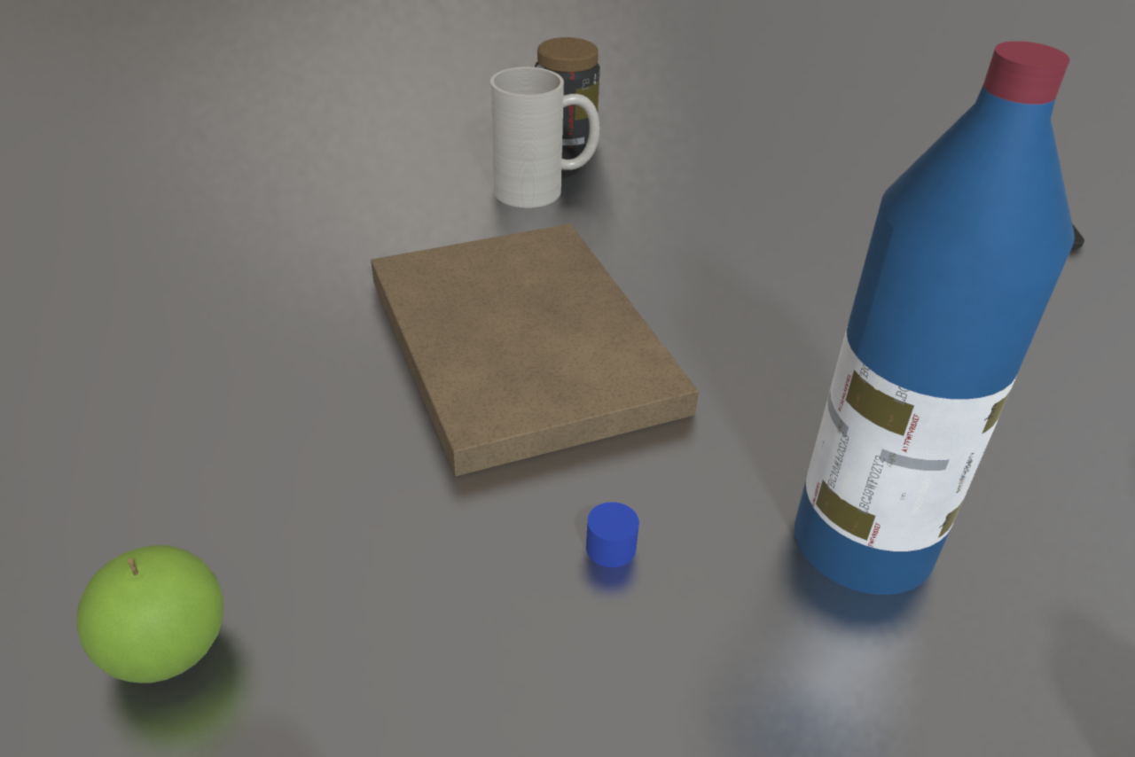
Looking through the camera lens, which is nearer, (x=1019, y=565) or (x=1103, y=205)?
(x=1019, y=565)

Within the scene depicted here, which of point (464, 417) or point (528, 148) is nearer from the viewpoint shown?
point (464, 417)

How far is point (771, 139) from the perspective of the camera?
1.04 m

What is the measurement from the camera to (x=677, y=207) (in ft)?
3.01

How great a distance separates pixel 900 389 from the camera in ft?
1.55

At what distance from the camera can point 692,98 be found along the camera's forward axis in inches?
44.04

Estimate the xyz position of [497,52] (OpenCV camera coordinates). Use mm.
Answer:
(-90, -420, 1214)

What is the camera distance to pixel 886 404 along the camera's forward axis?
48.2 centimetres

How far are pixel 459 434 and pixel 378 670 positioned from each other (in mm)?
168

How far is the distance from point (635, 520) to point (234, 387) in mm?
321

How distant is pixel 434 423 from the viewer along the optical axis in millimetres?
664

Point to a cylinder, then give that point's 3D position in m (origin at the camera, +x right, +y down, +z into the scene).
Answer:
[612,534], at (0.027, 0.093, 0.563)

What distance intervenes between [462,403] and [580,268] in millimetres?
193

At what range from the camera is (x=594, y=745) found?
1.592 ft

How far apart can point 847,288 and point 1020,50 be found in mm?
422

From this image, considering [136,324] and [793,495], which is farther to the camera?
[136,324]

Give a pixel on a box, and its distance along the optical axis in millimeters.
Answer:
(526, 347), 702 millimeters

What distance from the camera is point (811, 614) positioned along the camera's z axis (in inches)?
21.73

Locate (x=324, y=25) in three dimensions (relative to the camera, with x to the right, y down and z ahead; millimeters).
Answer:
(-329, -477, 1273)
